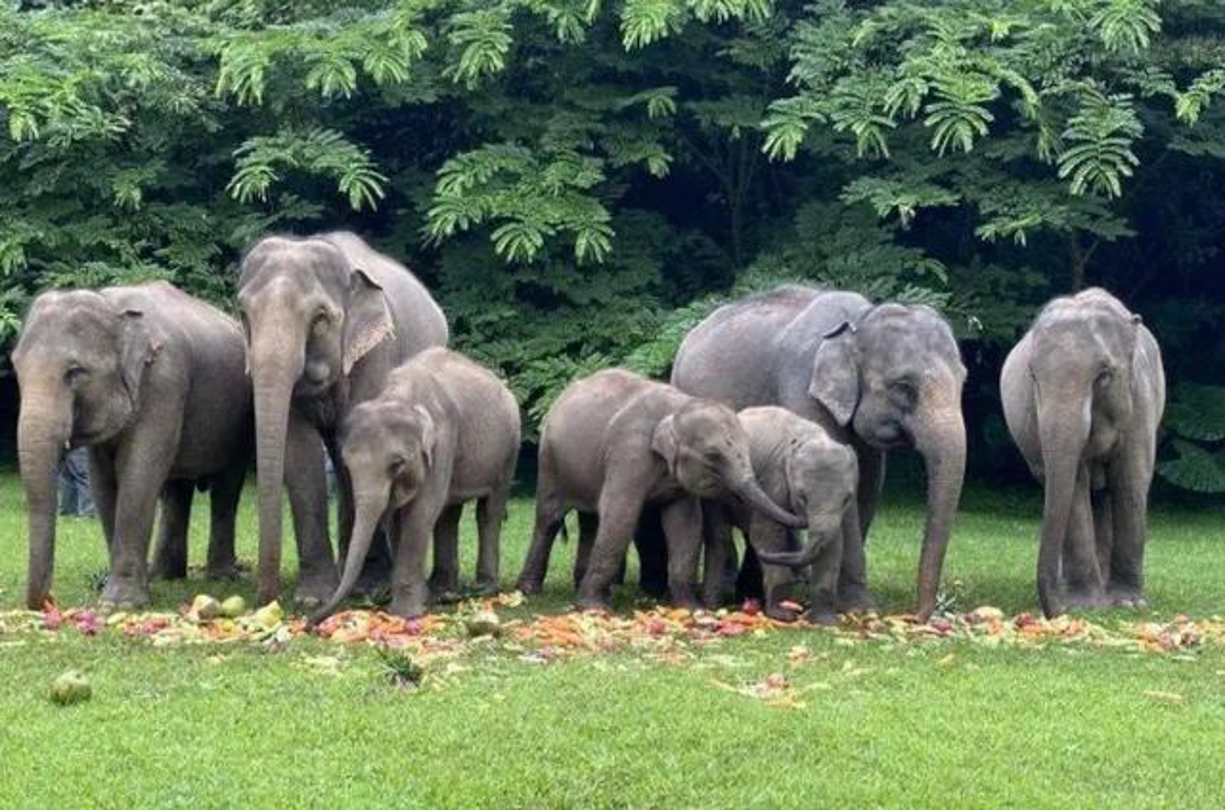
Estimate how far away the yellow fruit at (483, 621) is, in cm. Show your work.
Opposite edges: (465, 623), (500, 623)
Physical size ≈ 16.5 cm
Apparent size = 500 − 465 = 35 px
Focal length ≈ 1870 px
Depth = focal length × physical size ÷ apparent size = 1870 × 16.5 ÷ 35 = 881.6 cm
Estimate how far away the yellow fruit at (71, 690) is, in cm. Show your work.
Opposite edges: (50, 688), (92, 688)
Physical size ≈ 15.8 cm
Apparent size = 92 − 50 = 42 px
Depth = focal length × physical size ÷ apparent size = 1870 × 15.8 ÷ 42 = 703.5 cm
